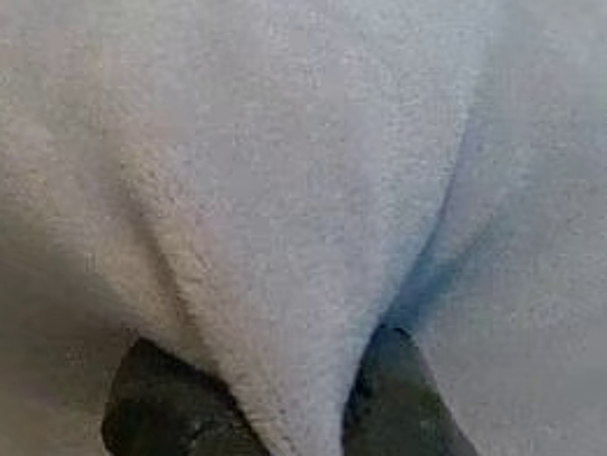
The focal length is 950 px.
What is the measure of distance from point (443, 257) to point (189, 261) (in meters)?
0.034

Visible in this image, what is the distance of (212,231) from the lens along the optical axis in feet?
0.253

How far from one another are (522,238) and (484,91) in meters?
0.017

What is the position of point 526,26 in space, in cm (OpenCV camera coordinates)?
(2.5, -2.3, 11.4)

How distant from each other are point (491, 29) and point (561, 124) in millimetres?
15

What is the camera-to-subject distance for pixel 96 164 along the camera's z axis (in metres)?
0.084

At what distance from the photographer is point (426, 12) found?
3.95 inches

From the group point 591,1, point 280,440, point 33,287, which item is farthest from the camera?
point 591,1

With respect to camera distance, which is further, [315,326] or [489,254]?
[489,254]

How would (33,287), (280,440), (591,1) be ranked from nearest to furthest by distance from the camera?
(280,440) < (33,287) < (591,1)

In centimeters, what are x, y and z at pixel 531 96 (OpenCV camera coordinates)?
(2.5, -1.5, 11.2)

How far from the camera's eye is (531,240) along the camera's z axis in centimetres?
11.2

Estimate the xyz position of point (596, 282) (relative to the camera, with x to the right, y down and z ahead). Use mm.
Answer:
(34, 7, 116)

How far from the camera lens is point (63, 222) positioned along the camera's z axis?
0.085 meters

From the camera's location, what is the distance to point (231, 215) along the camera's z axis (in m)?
0.078

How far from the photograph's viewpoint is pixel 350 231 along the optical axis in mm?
80

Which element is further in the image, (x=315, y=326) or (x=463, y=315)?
(x=463, y=315)

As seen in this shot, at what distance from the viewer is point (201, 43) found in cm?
8.7

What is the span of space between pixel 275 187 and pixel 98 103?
1.9cm

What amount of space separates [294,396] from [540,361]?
4.8 centimetres

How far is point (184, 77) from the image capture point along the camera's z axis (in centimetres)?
8.4

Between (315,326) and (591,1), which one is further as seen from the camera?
(591,1)
